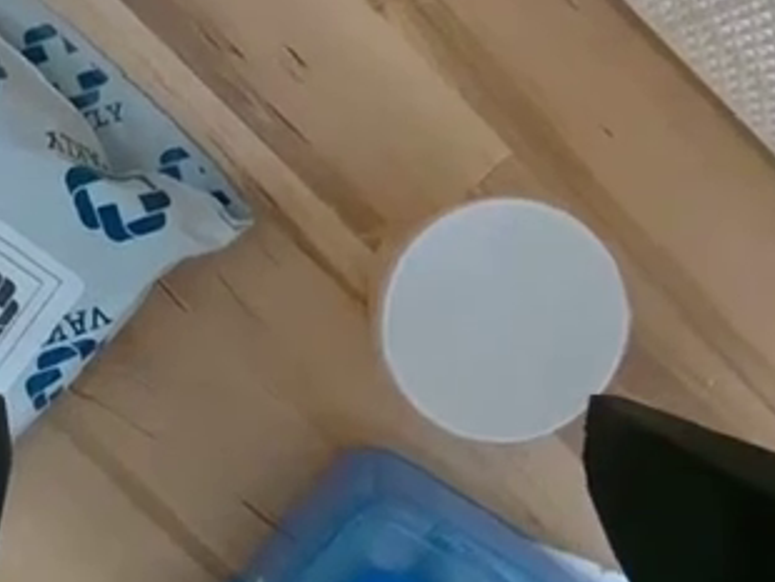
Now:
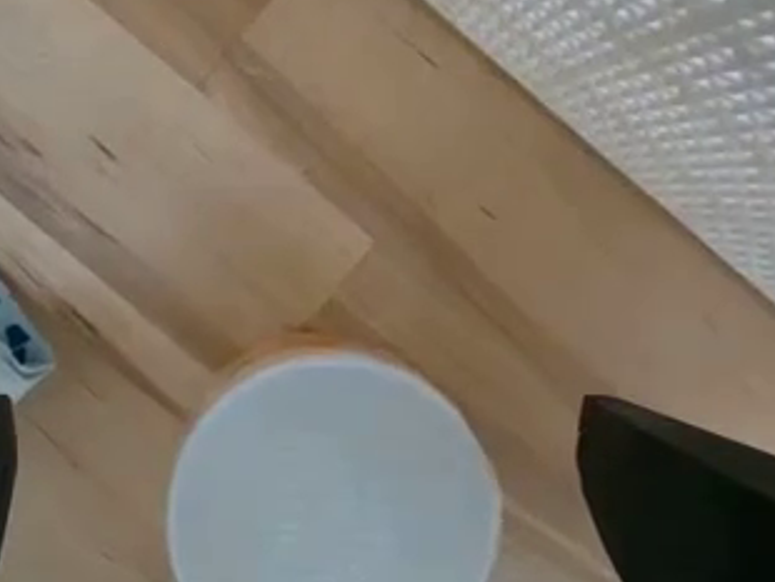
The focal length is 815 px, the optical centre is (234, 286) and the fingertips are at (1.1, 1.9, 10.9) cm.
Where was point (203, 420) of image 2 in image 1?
[403, 257]
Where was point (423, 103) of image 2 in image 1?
[563, 38]
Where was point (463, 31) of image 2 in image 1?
out of view
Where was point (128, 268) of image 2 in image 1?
[306, 155]
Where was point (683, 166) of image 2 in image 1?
out of view
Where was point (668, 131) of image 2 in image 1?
out of view
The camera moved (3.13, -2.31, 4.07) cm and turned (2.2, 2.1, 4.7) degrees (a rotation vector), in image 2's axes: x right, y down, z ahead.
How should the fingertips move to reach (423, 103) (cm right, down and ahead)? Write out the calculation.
Same point in image 1: (563, 38)
Lens distortion: small
With the camera's turn undone = (563, 38) rotated by (-2.2, -2.1, -4.7) degrees = (506, 51)
Shift in x = 506 - 423 = 83 px
Pixels from centre = 506 - 234 = 272 px
Depth = (focal length × move right - pixels from centre × move ahead) / shift = (815 × 3.13 - 272 × 4.07) / 83 = (2550.95 - 1107.04) / 83 = 1443.91 / 83 = 17.4 cm
Right of the camera = (x - centre x) × depth / focal length = (423 - 234) × 17.4 / 815 = 4.0 cm
Down from the camera = (y - centre y) × depth / focal length = (103 - 286) × 17.4 / 815 = -3.9 cm
From the fingertips = (right, down, depth) - fingertips = (4.0, -3.9, 17.4) - (1.1, 1.9, 10.9) = (2.9, -5.8, 6.5) cm
Between the fingers? no
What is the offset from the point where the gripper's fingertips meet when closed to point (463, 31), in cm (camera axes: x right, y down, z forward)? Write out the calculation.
Same point in image 1: out of view, so can't triangulate
Estimated depth ≈ 16.2 cm
Right of the camera = (x - centre x) × depth / focal length = (463 - 234) × 16.2 / 815 = 4.6 cm
Down from the camera = (y - centre y) × depth / focal length = (31 - 286) × 16.2 / 815 = -5.1 cm
From the fingertips = (right, down, depth) - fingertips = (4.6, -5.1, 16.2) - (1.1, 1.9, 10.9) = (3.5, -7.0, 5.3) cm
Between the fingers? no
